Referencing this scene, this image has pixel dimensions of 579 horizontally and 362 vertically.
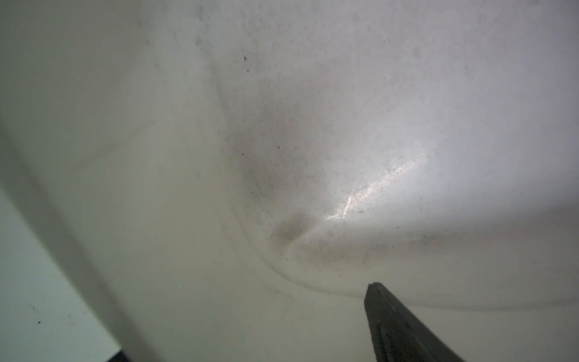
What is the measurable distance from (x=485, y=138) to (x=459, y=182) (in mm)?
27

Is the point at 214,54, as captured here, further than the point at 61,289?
No

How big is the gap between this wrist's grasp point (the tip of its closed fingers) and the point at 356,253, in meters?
0.065

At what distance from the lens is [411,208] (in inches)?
5.09

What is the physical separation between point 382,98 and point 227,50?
3.52 inches

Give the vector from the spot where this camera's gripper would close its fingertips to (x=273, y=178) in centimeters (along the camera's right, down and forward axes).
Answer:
(-0.9, -5.1, 3.8)

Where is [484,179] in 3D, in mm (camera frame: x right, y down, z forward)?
(117, 1, 120)

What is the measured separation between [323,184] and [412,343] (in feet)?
0.273

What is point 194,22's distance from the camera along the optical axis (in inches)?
4.34

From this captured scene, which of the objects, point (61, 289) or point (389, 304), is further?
point (61, 289)

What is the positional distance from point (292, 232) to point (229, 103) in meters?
0.089

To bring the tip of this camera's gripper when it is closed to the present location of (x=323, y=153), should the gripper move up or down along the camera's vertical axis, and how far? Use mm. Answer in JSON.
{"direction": "up", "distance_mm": 65}

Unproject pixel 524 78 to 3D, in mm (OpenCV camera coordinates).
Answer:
(124, -49, 105)

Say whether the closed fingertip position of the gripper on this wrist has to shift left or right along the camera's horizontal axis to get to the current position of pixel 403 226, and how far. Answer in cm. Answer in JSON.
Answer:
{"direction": "right", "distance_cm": 7.6}

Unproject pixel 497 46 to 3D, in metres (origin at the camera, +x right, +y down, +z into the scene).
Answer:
(0.106, -0.063, 0.102)

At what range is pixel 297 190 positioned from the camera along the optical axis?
0.439 ft

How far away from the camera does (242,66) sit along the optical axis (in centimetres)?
11.2

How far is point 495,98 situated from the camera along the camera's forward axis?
0.359 ft

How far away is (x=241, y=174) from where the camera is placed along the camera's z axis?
0.135 metres

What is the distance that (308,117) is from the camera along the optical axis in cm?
11.9

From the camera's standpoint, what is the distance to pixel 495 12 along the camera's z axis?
98 millimetres

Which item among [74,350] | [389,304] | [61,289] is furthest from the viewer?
[74,350]

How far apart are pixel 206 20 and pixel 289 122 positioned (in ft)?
0.221

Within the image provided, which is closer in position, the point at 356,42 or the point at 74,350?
the point at 356,42

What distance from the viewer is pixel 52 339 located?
0.695ft

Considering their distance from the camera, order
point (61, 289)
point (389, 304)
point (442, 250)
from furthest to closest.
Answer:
point (61, 289)
point (442, 250)
point (389, 304)
